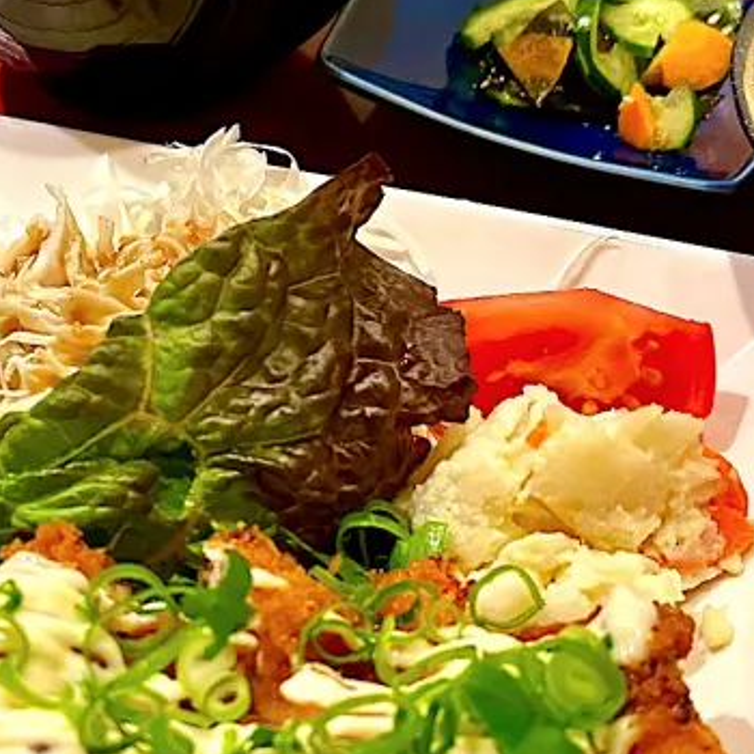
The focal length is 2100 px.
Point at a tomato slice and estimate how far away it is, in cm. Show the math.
Position in the image: (589, 352)
Endpoints: (468, 334), (718, 369)
Span in the image = √((718 − 468)² + (369 − 334)²) = 252 px
True span ≈ 4.7 cm
Depth = focal length × true span / span in the image = 2100 × 4.7 / 252 = 39.2 cm
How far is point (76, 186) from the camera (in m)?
0.445
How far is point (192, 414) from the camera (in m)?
0.368
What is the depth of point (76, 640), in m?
0.317
